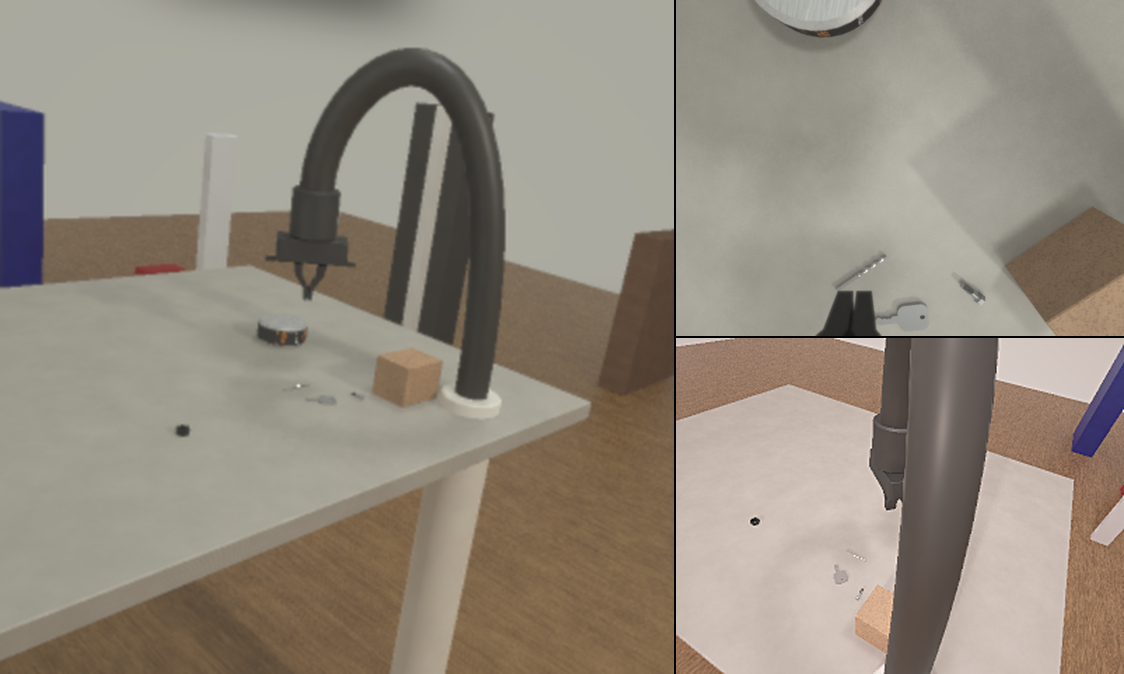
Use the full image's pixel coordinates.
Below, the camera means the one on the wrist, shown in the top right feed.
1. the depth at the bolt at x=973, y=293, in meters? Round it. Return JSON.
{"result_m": 0.25}
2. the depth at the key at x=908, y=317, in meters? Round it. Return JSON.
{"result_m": 0.26}
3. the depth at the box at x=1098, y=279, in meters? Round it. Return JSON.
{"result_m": 0.20}
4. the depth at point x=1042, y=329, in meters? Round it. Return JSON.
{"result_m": 0.27}
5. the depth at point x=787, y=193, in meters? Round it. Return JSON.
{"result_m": 0.22}
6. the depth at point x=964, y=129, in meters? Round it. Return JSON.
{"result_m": 0.22}
